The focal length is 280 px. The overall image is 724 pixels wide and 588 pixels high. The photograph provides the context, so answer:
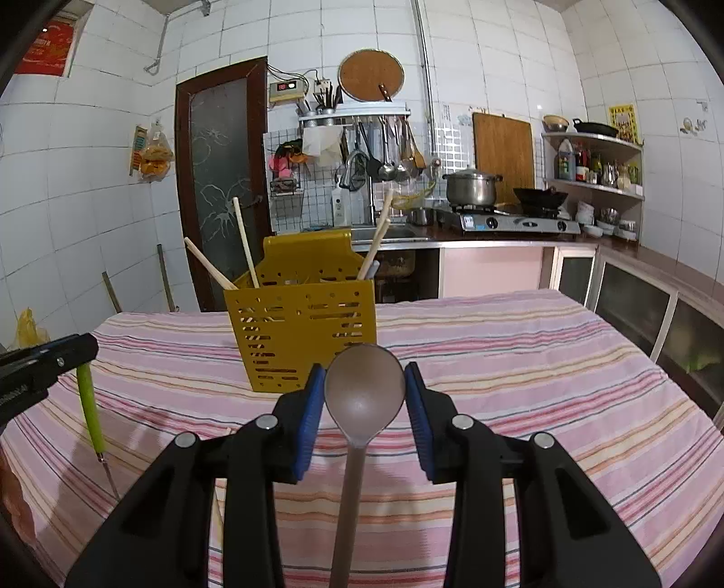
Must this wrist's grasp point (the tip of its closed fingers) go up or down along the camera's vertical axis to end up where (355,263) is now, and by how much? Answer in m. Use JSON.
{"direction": "up", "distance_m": 0.077}

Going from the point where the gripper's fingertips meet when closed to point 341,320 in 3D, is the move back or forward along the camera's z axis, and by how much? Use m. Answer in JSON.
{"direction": "forward", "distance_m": 0.136}

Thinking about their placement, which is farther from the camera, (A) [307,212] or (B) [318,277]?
(A) [307,212]

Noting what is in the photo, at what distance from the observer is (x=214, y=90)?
1.189 meters

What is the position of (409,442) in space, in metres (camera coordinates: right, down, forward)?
(0.041, 0.128, 0.222)

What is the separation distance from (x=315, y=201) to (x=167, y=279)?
1.185 m

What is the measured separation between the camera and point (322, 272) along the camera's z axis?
1.082 feet

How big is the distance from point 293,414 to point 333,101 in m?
1.601

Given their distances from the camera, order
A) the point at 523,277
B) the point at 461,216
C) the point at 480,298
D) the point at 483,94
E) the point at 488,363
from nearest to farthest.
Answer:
the point at 488,363 → the point at 480,298 → the point at 461,216 → the point at 523,277 → the point at 483,94

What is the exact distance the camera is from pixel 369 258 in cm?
24.0

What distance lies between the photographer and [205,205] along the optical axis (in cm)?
147.8

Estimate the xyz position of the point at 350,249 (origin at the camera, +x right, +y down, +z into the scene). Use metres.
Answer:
(-0.014, -0.056, 0.318)

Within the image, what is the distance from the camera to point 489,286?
114.7 centimetres

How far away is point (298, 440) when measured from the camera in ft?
0.240

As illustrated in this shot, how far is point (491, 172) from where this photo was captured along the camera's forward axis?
1.414 m

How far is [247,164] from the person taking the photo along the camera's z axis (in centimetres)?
139.9

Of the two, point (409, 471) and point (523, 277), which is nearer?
point (409, 471)

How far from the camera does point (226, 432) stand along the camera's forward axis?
9.22 inches

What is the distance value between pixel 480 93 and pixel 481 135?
11.65 inches

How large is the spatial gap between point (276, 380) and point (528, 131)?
6.314ft

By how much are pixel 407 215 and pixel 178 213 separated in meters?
1.451

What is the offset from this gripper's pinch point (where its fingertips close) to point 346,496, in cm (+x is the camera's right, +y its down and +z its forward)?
(-0.7, 4.3, -3.8)

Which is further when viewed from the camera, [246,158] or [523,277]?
[246,158]

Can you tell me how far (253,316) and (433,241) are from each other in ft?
2.850

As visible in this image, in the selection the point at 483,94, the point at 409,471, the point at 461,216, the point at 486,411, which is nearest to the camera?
the point at 409,471

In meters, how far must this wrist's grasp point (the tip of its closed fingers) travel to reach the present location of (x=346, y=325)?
0.141

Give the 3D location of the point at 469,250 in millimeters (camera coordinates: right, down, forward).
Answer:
(430, -189, 1060)
